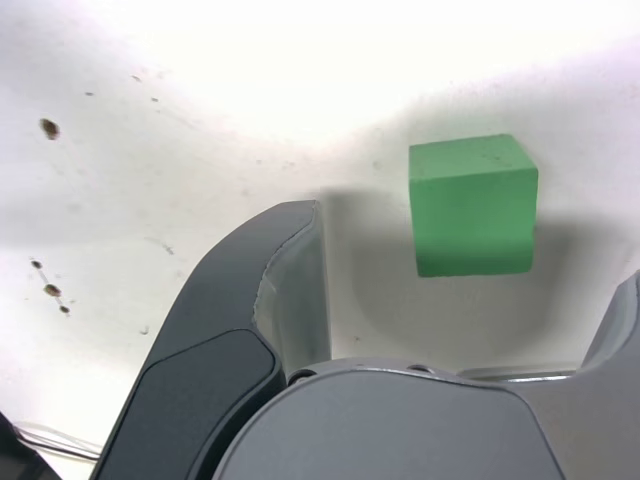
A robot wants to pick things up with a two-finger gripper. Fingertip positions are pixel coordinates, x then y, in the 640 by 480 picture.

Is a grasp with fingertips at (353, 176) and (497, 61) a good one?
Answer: No

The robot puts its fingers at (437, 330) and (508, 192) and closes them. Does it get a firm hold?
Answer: No

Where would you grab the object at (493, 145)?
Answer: [[385, 199], [548, 185]]

